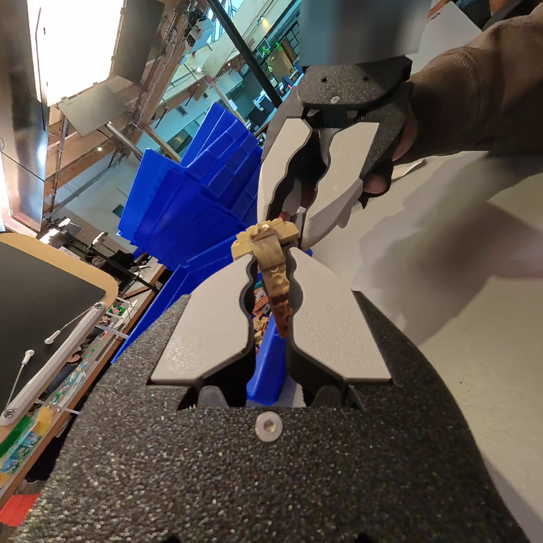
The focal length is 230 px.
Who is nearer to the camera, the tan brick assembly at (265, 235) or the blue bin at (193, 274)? The tan brick assembly.
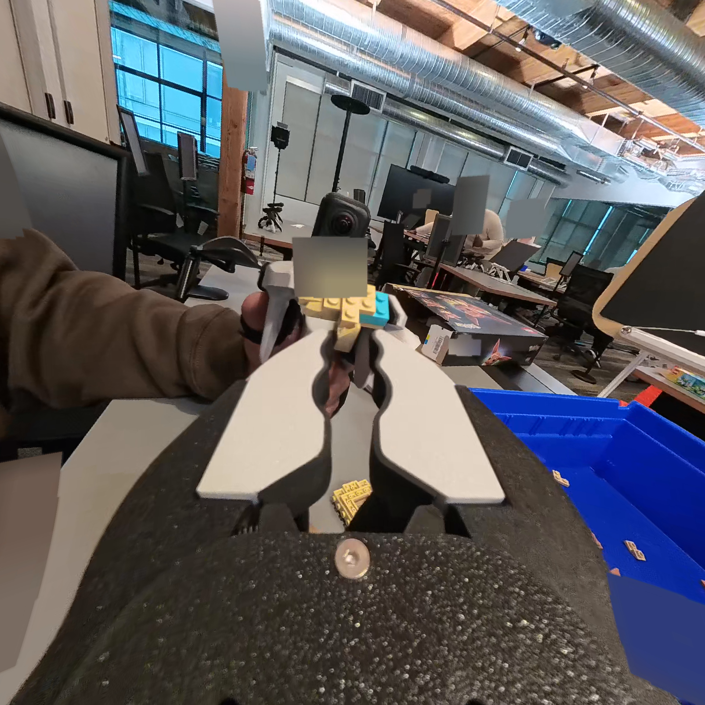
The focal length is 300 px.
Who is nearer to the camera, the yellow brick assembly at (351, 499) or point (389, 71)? The yellow brick assembly at (351, 499).
